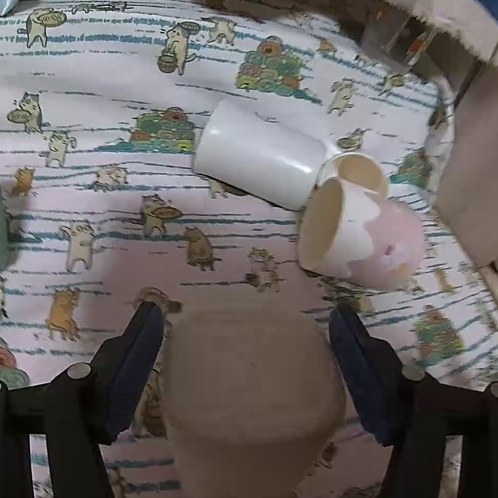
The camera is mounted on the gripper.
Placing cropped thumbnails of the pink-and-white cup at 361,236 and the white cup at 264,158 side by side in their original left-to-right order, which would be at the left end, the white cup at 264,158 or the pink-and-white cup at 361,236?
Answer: the white cup
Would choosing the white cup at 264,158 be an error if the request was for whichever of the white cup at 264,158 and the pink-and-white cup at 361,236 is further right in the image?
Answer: yes
